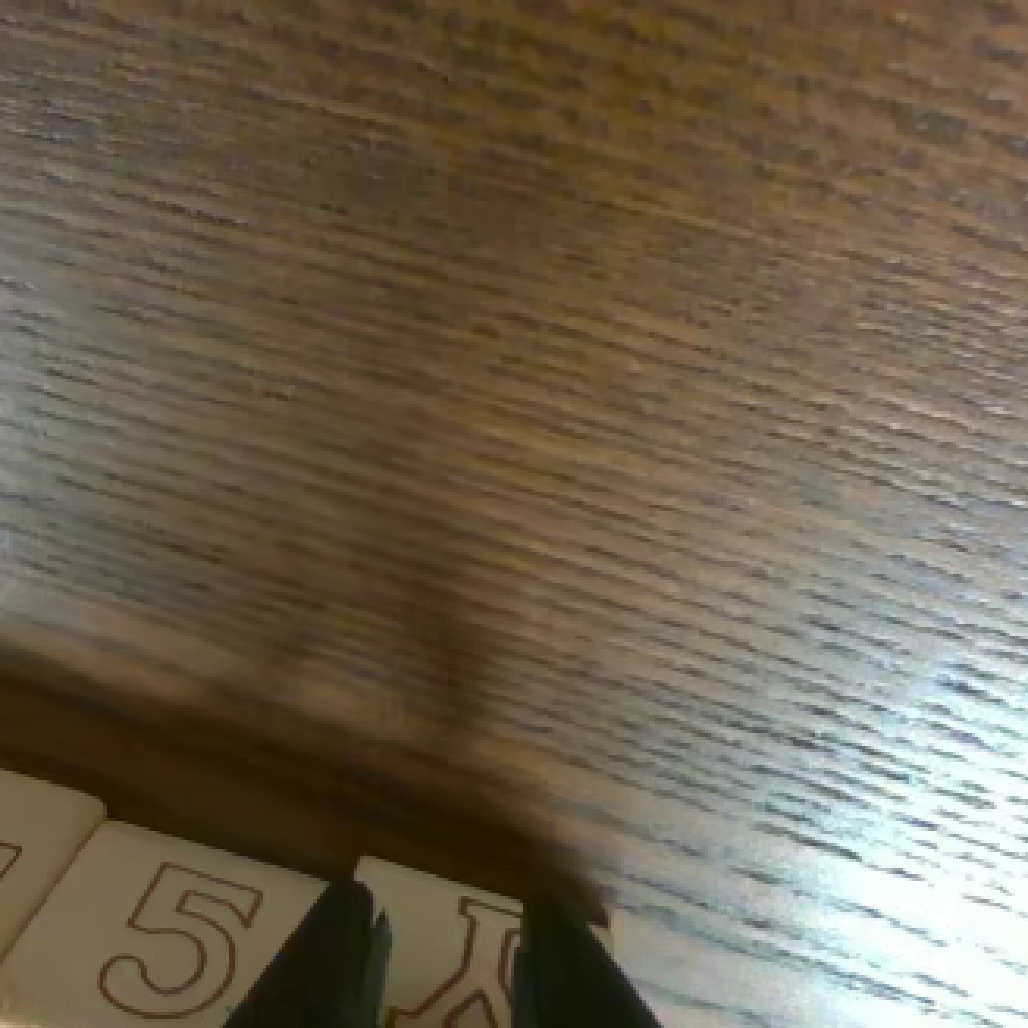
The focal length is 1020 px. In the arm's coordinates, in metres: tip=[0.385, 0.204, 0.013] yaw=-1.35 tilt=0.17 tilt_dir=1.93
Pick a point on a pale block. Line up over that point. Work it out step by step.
Pale block: pixel (167, 923)
Going straight down, the gripper lands at: (470, 795)
Gap right in the image ≈ -0.031 m
Gap up in the image ≈ -0.010 m
Image right, in the arm's axes = (cos(yaw), sin(yaw)) = (cos(-1.35), sin(-1.35)) = (0.219, -0.976)
Image up, in the arm's axes = (-sin(yaw), cos(yaw)) = (0.976, 0.219)
Move = gap right * image right + gap up * image up = -0.031 * (0.219, -0.976) + (-0.010) * (0.976, 0.219) = (-0.017, 0.028) m
New position = tip + move = (0.385, 0.204) + (-0.017, 0.028) = (0.368, 0.232) m
Distance to move = sqrt((-0.017)^2 + 0.028^2) = 0.033 m
Lined up before the move (within 0.02 m)? 0.033 >= 0.02, so no
